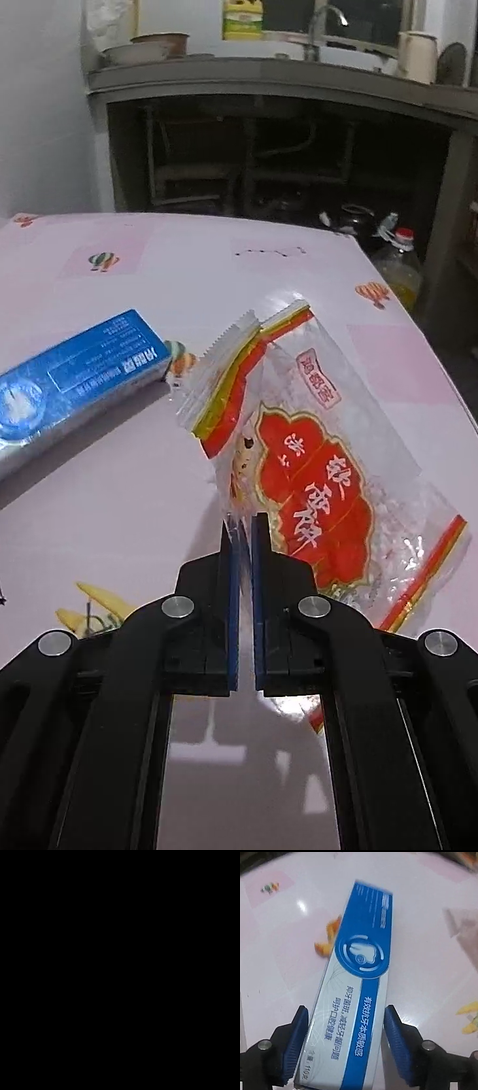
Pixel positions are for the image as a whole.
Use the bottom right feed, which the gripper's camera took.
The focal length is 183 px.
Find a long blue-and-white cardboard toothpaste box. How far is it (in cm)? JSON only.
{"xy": [358, 986], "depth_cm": 12.4}
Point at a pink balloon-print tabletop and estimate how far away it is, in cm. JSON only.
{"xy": [426, 933], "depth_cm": 19.0}
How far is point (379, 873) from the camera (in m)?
0.273
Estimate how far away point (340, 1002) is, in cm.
11.6
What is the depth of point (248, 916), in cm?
27.9
